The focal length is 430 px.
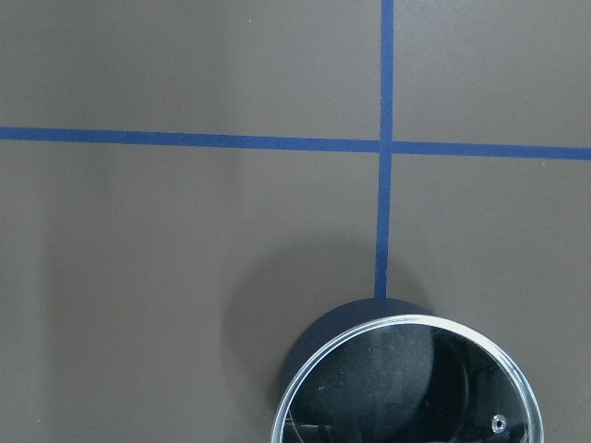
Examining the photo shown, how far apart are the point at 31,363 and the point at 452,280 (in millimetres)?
354

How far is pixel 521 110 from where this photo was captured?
35.4cm

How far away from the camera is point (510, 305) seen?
14.22 inches

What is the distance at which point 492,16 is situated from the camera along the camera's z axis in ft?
1.146

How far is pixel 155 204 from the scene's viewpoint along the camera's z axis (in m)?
0.347

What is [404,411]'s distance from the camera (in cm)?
34.9

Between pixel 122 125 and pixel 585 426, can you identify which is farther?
pixel 585 426

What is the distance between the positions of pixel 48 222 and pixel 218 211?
13.6cm

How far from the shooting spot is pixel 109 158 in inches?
13.54

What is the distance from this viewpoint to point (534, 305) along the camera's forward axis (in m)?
0.362

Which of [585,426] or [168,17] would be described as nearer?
[168,17]

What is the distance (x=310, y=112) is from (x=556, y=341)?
284 mm

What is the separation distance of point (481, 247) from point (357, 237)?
0.104 meters

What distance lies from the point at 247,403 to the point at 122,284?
0.142 m

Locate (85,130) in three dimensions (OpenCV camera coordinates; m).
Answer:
(-0.168, -0.074, 0.342)

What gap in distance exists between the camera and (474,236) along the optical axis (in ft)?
1.173

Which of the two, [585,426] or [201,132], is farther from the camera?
[585,426]

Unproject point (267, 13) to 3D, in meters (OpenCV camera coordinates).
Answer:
(-0.023, -0.169, 0.343)

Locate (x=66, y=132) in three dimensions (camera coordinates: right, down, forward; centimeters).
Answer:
(-18.2, -7.3, 34.2)

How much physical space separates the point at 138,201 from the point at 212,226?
6.3 cm

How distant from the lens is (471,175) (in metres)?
0.355
